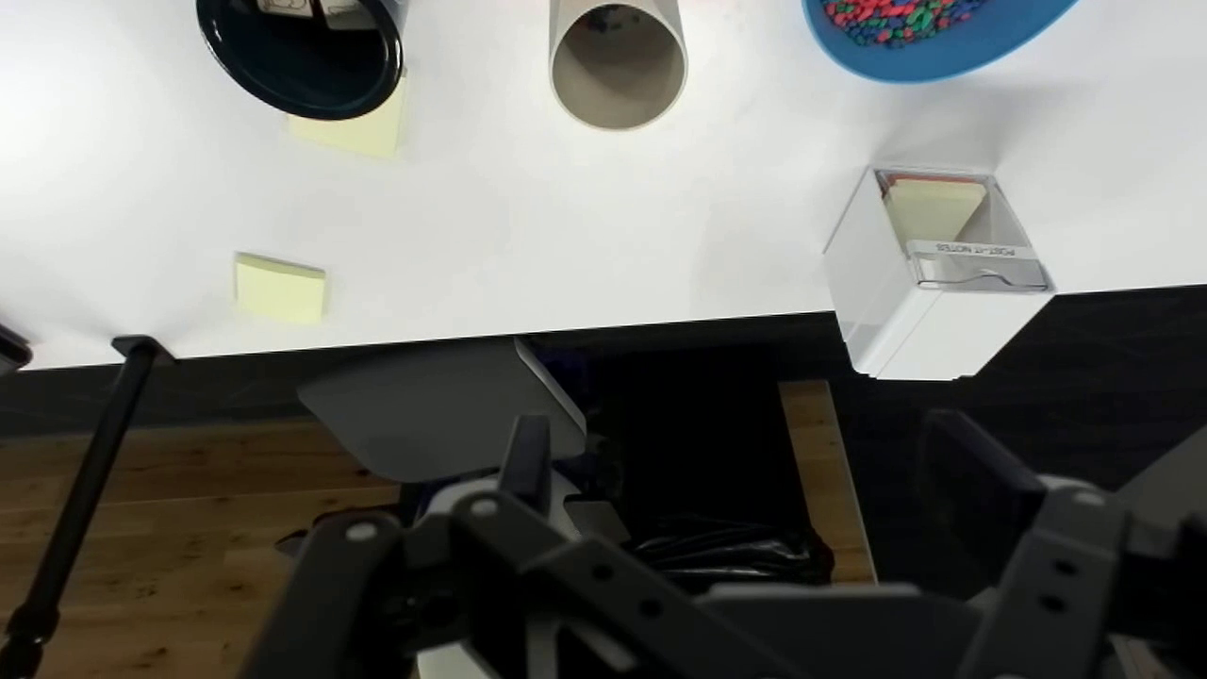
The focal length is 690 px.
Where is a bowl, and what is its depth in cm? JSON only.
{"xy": [943, 62], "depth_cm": 43.6}
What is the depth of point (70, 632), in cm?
215.8
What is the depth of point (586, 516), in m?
1.293
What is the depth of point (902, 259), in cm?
52.6
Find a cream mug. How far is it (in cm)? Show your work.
Location: (617, 86)
Opposite edges: (551, 65), (686, 65)
Size in the image = 686 - 551 = 135 px
Real size ≈ 8.4 cm
Distance = focal length · real size / size in the image = 690 · 8.4 / 135 = 42.9 cm
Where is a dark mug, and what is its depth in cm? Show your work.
Location: (312, 75)
Opposite edges: (218, 60), (403, 60)
Size in the image = 403 - 218 = 185 px
Real size ≈ 10.4 cm
Distance = focal length · real size / size in the image = 690 · 10.4 / 185 = 38.8 cm
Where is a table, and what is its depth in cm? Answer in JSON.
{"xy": [567, 256], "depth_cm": 66.3}
